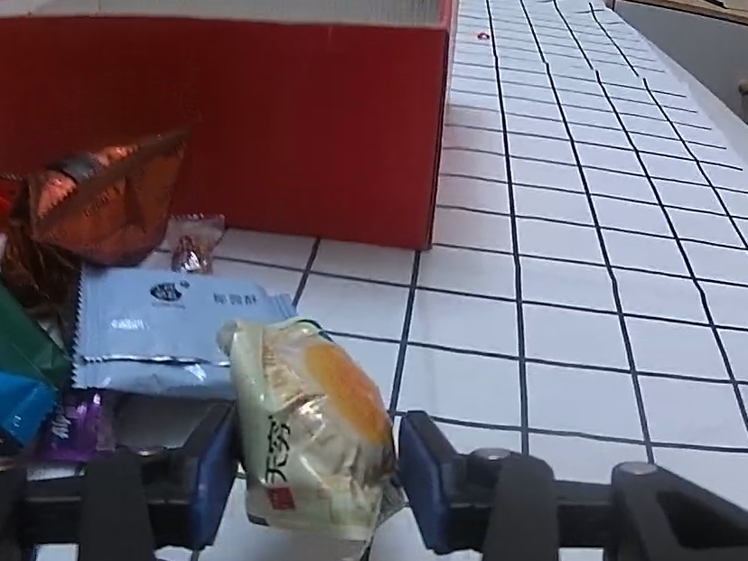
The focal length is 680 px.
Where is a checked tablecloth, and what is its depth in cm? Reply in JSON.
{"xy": [652, 227], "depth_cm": 33.7}
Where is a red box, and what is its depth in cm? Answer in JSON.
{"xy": [188, 111], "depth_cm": 28.7}
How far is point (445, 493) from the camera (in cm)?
9.7
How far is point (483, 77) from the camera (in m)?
0.530
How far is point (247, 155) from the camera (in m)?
0.296
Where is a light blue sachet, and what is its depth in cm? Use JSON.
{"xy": [163, 338], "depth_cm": 21.7}
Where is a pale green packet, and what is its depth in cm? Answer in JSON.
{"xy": [313, 429], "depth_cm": 12.6}
